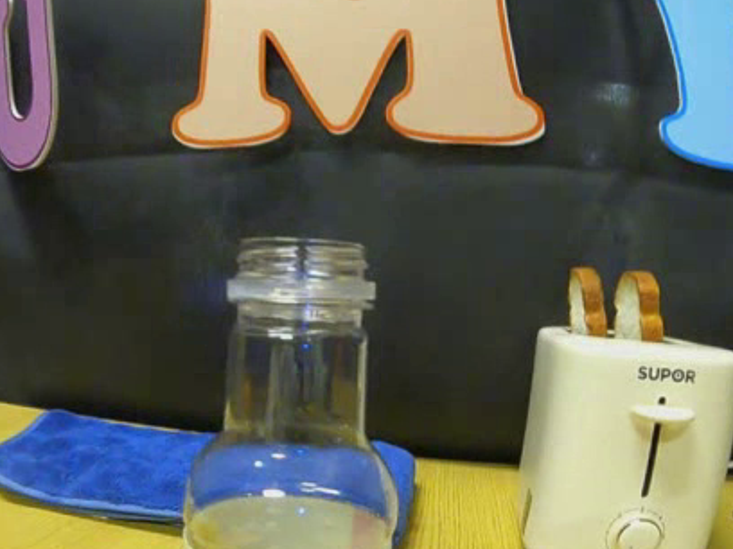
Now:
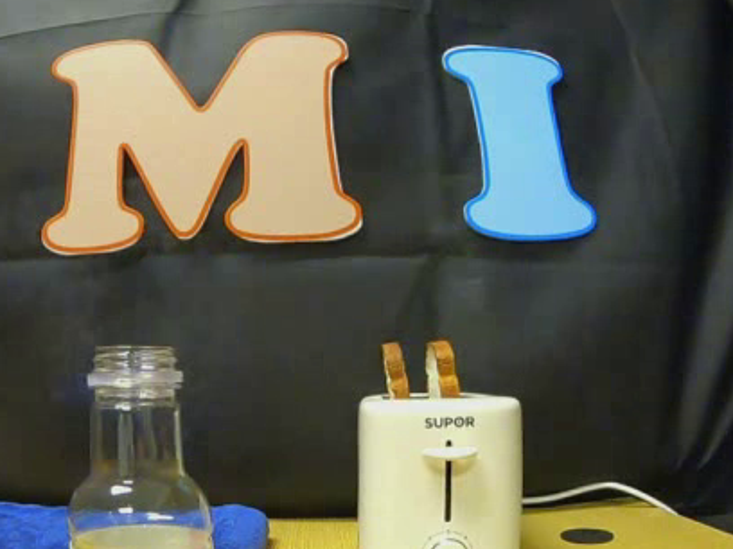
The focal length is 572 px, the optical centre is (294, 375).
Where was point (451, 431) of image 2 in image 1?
[667, 386]
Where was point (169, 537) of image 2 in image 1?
[327, 520]
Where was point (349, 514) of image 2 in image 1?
[509, 462]
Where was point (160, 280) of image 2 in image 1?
[309, 179]
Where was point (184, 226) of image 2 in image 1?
[338, 120]
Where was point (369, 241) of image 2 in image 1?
[551, 151]
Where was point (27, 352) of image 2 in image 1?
[155, 252]
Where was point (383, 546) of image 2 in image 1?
[559, 517]
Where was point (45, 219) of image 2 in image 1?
[176, 110]
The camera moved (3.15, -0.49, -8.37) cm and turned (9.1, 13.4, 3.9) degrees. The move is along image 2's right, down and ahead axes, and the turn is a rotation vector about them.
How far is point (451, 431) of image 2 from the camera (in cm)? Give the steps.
In image 1: (667, 386)
Lens distortion: too large to triangulate
Estimated depth ~ 40.4 cm
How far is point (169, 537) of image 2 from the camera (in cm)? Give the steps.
In image 1: (327, 520)
Lens distortion: too large to triangulate
Estimated depth ~ 21.6 cm
